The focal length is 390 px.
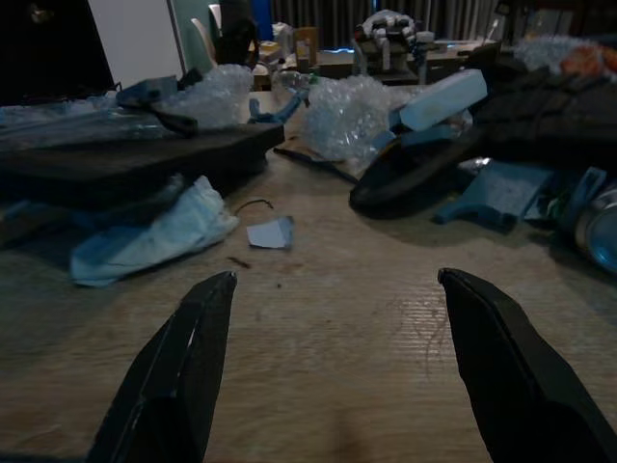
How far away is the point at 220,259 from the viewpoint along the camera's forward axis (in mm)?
258

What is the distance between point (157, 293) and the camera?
0.232m

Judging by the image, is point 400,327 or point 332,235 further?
point 332,235

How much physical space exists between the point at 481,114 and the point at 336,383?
0.876ft

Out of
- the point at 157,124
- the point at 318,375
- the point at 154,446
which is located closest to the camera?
the point at 154,446

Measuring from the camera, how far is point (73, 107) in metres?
0.350

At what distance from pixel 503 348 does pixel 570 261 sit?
199 millimetres

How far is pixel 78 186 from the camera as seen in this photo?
0.209 m

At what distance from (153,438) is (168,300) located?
0.559ft

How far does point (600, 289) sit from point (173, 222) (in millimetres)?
255

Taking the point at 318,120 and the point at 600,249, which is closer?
the point at 600,249

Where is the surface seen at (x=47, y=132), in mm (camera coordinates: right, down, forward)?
(-219, -78, 325)

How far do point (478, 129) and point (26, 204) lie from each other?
397 mm

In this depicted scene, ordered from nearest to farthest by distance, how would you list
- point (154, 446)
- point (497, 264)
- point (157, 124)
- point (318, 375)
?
point (154, 446) → point (318, 375) → point (497, 264) → point (157, 124)

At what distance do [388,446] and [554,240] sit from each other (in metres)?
0.184

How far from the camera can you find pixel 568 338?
7.31 inches

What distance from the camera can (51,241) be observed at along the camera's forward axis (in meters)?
0.290

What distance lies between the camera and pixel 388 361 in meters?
0.180

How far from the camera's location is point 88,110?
34.5 cm

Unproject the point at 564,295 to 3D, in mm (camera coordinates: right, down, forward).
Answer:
(135, 37, 211)

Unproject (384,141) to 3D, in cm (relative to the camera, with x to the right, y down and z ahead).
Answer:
(6.7, -7.9, 36.1)

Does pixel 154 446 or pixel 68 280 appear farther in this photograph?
pixel 68 280

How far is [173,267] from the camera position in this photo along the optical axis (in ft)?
0.830
